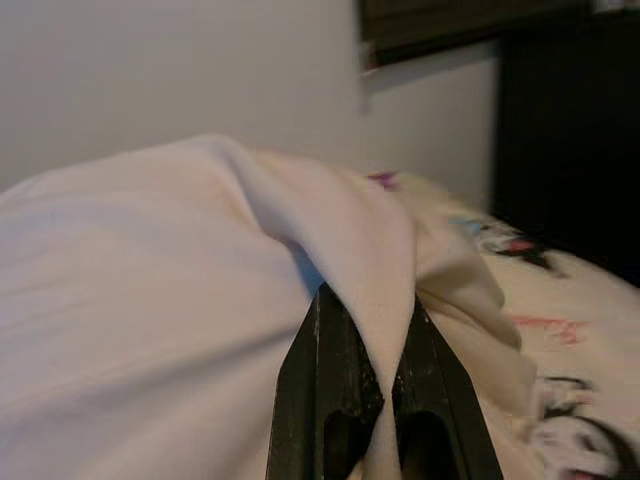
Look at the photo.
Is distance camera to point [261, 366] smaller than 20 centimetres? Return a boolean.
true
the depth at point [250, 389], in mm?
89 millimetres
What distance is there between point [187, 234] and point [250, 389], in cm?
5.5 centimetres
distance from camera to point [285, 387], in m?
0.068 metres
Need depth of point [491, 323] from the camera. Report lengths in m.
0.134 metres
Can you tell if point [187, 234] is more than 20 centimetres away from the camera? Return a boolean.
false
